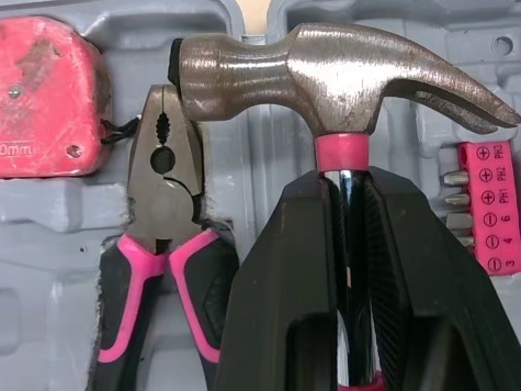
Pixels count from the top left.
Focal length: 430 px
the red tape measure at (27,97)/the hammer at (335,80) closer to camera = the hammer
the pink bit strip at (487,207) z-depth = 15 centimetres
